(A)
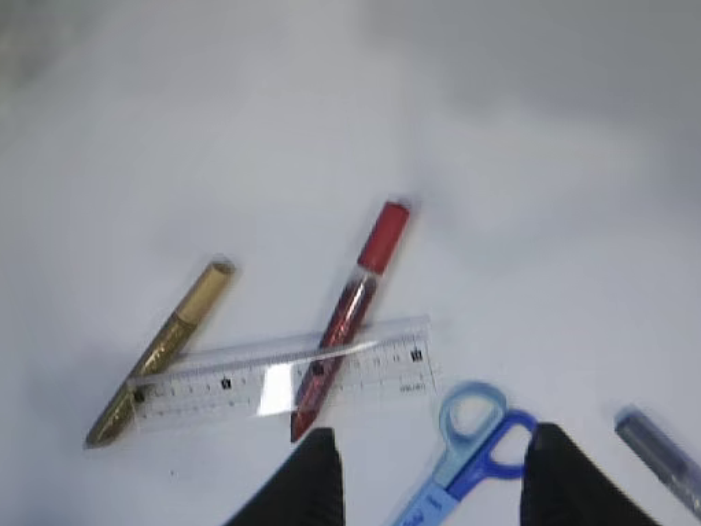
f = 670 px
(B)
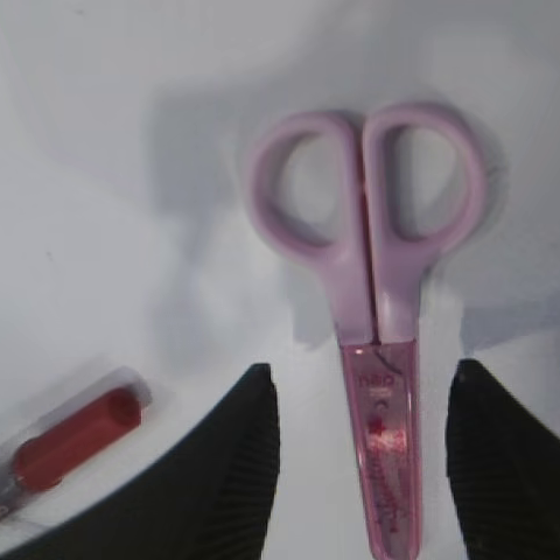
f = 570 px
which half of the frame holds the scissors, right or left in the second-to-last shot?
Right.
